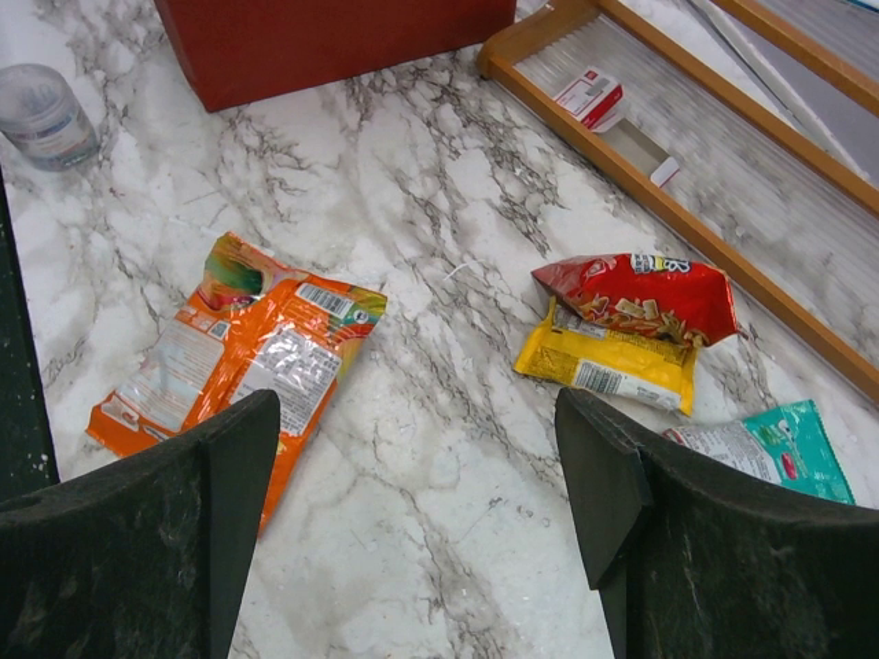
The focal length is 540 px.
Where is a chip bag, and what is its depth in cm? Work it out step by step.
Position in the image: (264, 323)
Edges: (166, 328), (320, 413)
Span in the image = √((320 − 166)² + (413 − 328)²) = 176 px
Physical span ≈ 11.7 cm
Depth = focal length × physical span ÷ span in the image = 540 × 11.7 ÷ 176 = 35.9 cm
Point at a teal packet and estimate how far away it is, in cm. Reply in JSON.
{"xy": [779, 445], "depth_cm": 36.7}
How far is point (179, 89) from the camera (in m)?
0.483
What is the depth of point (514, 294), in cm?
42.7
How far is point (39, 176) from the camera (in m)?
0.429
